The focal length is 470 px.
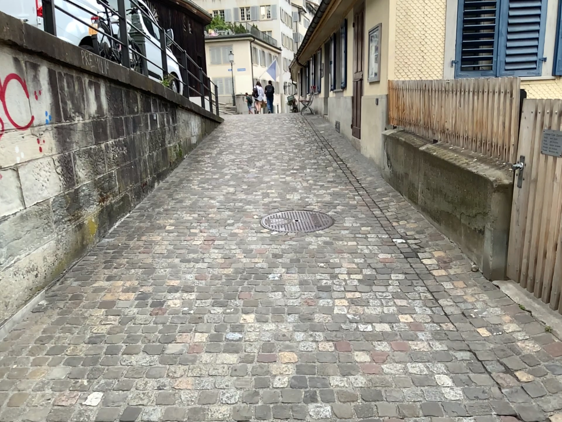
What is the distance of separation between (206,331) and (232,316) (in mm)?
218

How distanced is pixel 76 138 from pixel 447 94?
309cm

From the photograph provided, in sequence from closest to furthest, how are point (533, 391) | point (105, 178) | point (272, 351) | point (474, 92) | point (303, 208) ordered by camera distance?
point (533, 391), point (272, 351), point (474, 92), point (105, 178), point (303, 208)

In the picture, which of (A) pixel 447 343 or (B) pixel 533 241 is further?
(B) pixel 533 241

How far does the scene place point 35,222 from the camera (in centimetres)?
304

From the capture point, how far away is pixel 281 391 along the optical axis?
7.13 ft

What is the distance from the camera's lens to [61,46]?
3400 mm

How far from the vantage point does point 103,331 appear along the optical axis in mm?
2689

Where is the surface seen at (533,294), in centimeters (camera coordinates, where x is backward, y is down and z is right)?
(-286, 51, 156)

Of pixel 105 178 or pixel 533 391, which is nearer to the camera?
pixel 533 391

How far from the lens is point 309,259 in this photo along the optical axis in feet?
12.0

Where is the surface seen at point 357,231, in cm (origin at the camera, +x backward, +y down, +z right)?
(-429, 18, 75)

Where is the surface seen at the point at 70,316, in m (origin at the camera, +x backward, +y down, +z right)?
(-2.86, 0.64, -1.25)

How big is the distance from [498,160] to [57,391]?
3011mm

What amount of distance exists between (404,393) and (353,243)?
1907mm

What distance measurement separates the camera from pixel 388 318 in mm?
2791

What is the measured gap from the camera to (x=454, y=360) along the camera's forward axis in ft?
7.81

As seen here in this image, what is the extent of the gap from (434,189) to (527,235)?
1.34 metres

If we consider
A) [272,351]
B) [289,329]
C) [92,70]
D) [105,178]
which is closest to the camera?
[272,351]

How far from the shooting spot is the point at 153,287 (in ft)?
10.6

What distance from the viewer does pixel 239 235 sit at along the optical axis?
4215 millimetres

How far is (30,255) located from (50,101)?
3.56 ft

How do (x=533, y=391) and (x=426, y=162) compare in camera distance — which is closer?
(x=533, y=391)
